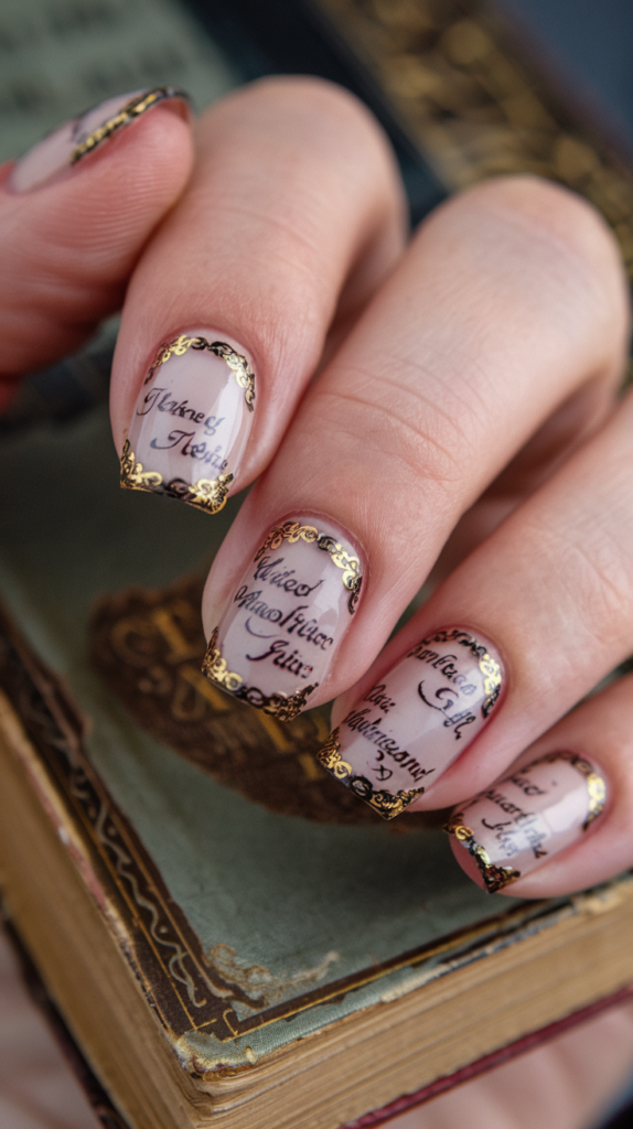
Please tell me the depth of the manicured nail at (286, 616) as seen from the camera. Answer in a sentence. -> The distance from the camera to the manicured nail at (286, 616) is 8.4 cm.
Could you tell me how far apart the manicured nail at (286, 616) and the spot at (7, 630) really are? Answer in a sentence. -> Measured in 3D, the distance from the manicured nail at (286, 616) to the spot at (7, 630) is 3.3 cm.
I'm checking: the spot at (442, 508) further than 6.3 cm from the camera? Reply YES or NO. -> YES
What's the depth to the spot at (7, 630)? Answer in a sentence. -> In this image, the depth of the spot at (7, 630) is roughly 10.5 cm.
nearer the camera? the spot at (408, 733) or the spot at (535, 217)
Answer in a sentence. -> The nearer to the camera, of the spot at (408, 733) and the spot at (535, 217), is the spot at (408, 733).
